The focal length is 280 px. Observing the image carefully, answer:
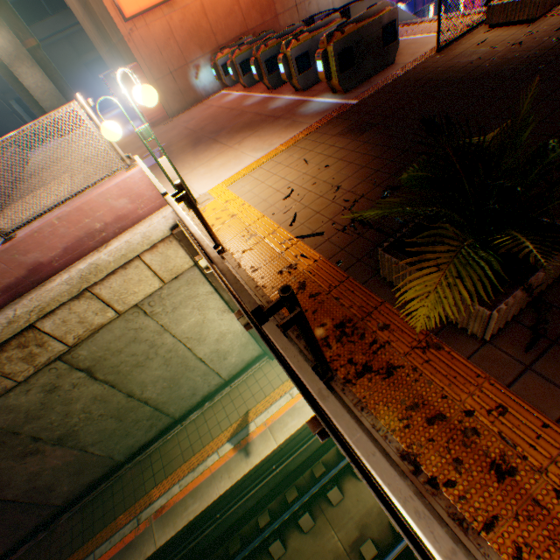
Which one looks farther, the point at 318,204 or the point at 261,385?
the point at 261,385

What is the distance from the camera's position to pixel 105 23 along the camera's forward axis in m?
11.1

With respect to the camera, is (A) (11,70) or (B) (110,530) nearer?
(B) (110,530)

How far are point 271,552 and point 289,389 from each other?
4.07 metres

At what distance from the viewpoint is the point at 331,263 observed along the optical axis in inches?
131

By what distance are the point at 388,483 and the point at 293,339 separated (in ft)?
6.18

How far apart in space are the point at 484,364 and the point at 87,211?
20.7 ft

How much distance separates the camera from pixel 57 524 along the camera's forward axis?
28.5 feet

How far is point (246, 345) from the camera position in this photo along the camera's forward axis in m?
9.26

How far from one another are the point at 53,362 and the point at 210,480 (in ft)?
17.4

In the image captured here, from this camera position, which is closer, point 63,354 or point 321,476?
point 63,354

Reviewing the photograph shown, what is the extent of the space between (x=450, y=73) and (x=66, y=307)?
9152mm

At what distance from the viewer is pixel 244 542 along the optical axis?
787cm

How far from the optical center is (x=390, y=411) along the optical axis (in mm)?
2117

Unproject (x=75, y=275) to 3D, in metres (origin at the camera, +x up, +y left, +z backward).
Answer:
(0.09, 3.90, -5.34)

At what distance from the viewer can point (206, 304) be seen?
757 cm

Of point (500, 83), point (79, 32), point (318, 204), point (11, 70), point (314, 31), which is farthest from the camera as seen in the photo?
point (79, 32)

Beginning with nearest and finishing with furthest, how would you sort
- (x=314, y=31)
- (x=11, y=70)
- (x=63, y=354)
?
(x=63, y=354) < (x=314, y=31) < (x=11, y=70)

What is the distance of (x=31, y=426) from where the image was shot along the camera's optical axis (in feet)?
22.0

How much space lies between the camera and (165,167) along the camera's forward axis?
4.95m

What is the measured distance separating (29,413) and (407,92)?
1097 centimetres

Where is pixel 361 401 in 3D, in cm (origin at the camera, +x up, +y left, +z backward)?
(-97, -65, -224)

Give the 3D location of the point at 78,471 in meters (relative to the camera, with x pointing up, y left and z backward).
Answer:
(-5.62, 5.93, -8.23)
